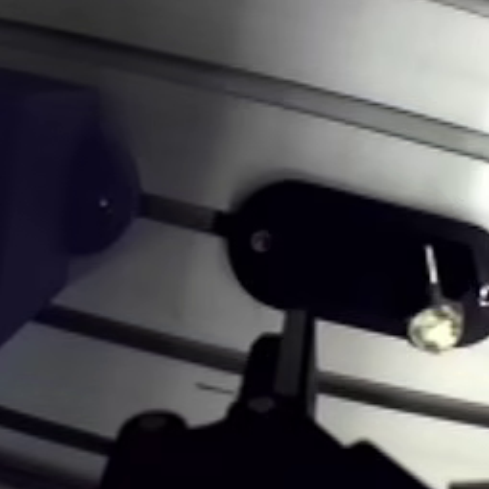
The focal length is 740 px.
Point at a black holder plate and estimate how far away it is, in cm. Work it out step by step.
Position in the image: (325, 242)
Edges: (356, 325), (385, 204)
Size in the image = √((385 − 356)² + (325 − 204)²) = 124 px
True size ≈ 4.3 cm
Distance = focal length × true size ÷ size in the image = 740 × 4.3 ÷ 124 = 25.7 cm
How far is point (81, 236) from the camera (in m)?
0.244
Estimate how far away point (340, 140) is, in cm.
25.4
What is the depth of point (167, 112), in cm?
24.8
